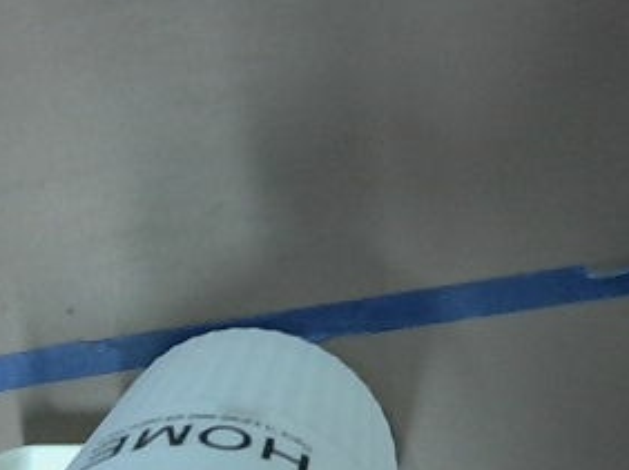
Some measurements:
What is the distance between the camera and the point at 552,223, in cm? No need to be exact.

25 centimetres.

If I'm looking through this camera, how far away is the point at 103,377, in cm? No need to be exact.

27 centimetres.

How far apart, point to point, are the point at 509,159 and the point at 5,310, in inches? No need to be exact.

5 inches.

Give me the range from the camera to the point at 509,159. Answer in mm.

245 millimetres.

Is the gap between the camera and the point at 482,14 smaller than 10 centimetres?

No.

